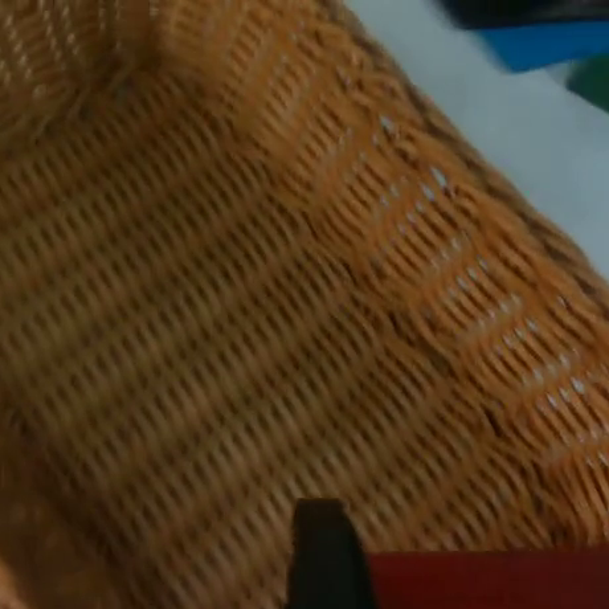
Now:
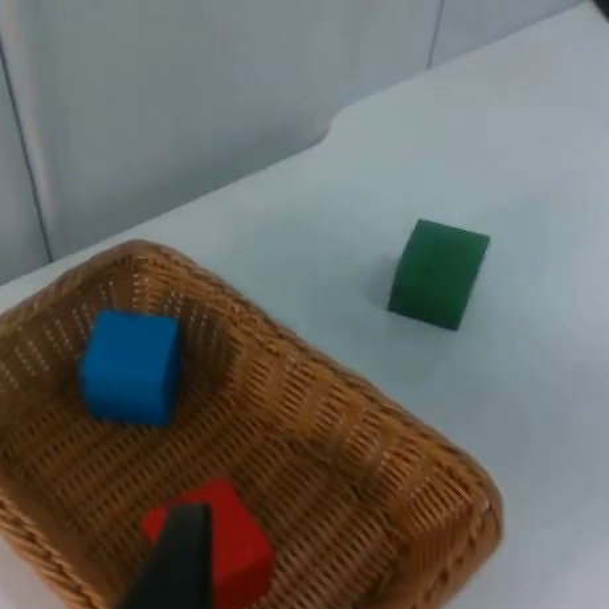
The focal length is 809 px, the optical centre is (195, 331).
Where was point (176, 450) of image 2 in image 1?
[200, 298]
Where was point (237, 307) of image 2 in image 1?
[356, 55]
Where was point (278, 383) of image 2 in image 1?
[404, 216]
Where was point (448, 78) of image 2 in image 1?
out of view
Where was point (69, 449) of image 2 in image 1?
[15, 270]
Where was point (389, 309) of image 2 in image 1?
[572, 87]
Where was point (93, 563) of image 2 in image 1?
[44, 498]
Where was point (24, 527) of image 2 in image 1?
out of view
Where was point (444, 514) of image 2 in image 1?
out of view
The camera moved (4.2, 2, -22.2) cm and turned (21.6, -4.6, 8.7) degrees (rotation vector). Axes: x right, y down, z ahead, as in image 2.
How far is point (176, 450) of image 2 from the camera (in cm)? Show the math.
Same point in image 1: (200, 298)
Lens distortion: small
Without the rotation = (200, 298) rotated by (-21.6, 4.6, -8.7) degrees = (287, 607)
Parallax in y = 607 - 450 = 157 px
Pixels from centre = 607 - 331 = 276 px
Depth = (focal length · move down - pixels from centre · move ahead) / parallax = (809 · 2 - 276 · (-22.2)) / 157 = (1618 - (-6127.2)) / 157 = 7745.2 / 157 = 49.3 cm
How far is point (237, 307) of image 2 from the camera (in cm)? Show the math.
Same point in image 1: (356, 55)
Lens distortion: small
Without the rotation = (356, 55) rotated by (-21.6, 4.6, -8.7) degrees = (394, 342)
Parallax in x = 394 - 237 = 157 px
Pixels from centre = 394 - 195 = 199 px
Depth = (focal length · move right - pixels from centre · move ahead) / parallax = (809 · 4.2 - 199 · (-22.2)) / 157 = (3397.8 - (-4417.8)) / 157 = 7815.6 / 157 = 49.8 cm
